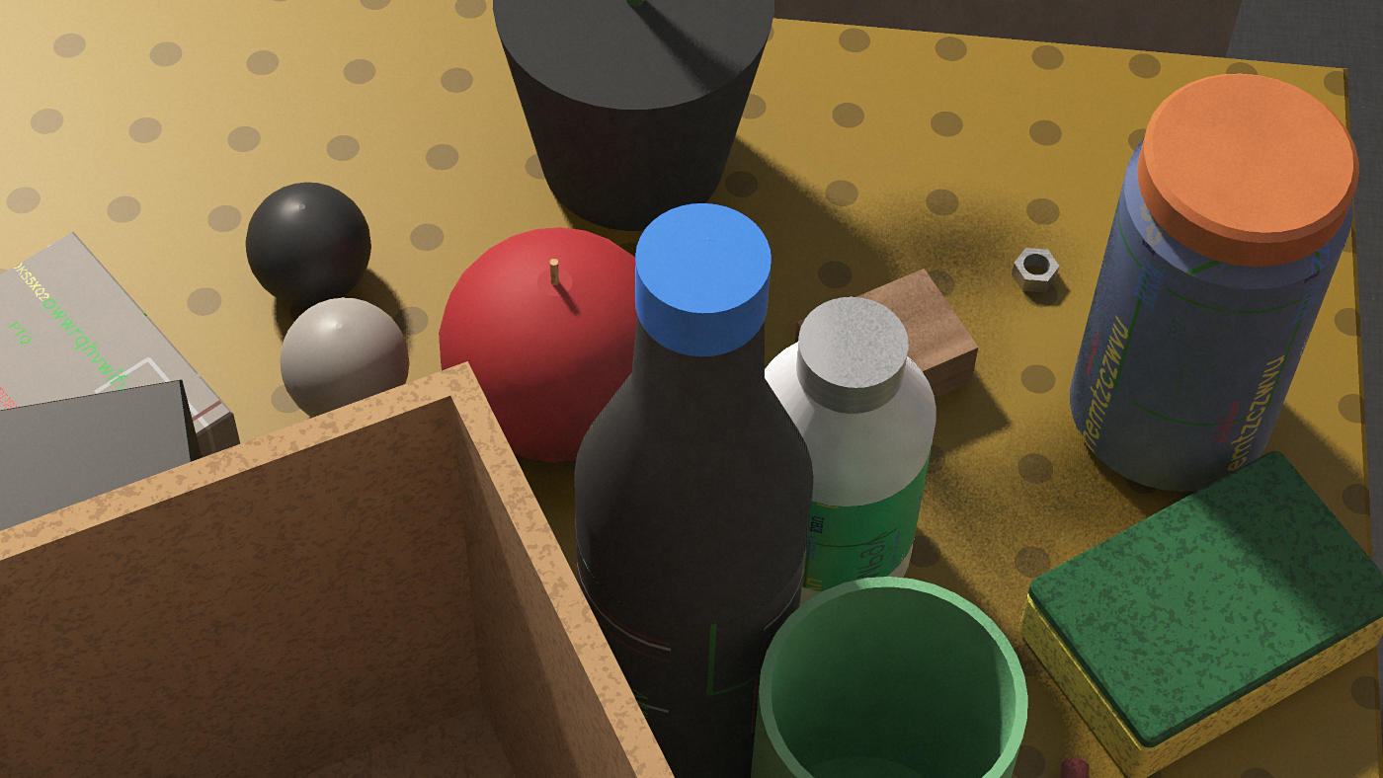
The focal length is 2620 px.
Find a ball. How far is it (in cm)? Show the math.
Location: (308, 244)
Edges: (248, 261), (368, 225)
Size in pixels = √((368 − 248)² + (261 − 225)²) = 125 px
Real size ≈ 3.9 cm
Distance = focal length × real size ÷ size in pixels = 2620 × 3.9 ÷ 125 = 81.7 cm
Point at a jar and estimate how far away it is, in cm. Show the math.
Location: (1212, 278)
Edges: (1108, 242), (1314, 322)
Size in pixels = √((1314 − 1108)² + (322 − 242)²) = 221 px
Real size ≈ 6.3 cm
Distance = focal length × real size ÷ size in pixels = 2620 × 6.3 ÷ 221 = 74.7 cm
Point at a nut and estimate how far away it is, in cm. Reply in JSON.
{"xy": [1039, 261], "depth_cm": 86.3}
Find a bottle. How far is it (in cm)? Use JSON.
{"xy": [857, 438], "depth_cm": 72.3}
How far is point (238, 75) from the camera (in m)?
0.903
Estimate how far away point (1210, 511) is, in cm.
78.1
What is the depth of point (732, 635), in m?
0.669
